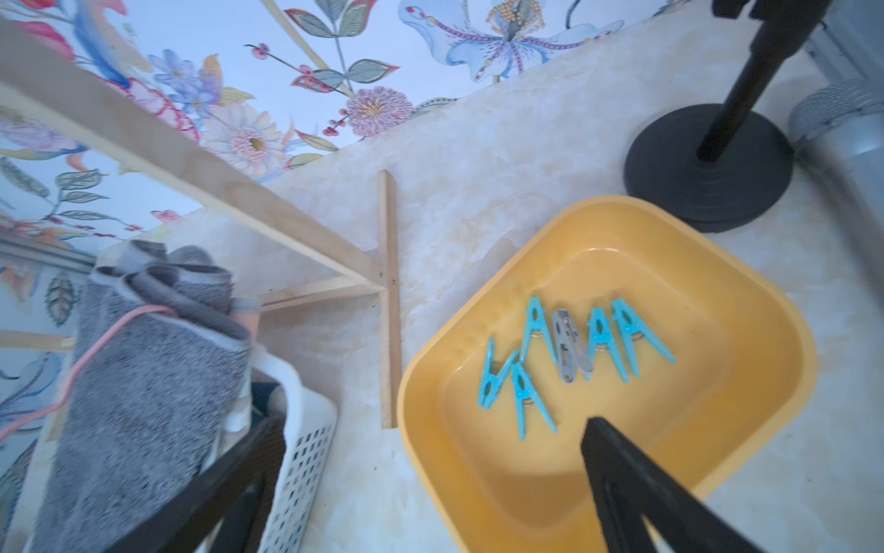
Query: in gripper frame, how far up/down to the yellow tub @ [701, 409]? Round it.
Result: Go 10 cm down.
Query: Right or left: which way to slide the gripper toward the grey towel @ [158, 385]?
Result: From what I can see, left.
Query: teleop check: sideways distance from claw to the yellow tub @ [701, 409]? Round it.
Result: 19 cm to the right, approximately.
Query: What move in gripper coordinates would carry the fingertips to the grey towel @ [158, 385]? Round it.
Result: The gripper should go 20 cm to the left, 8 cm down and 10 cm forward.
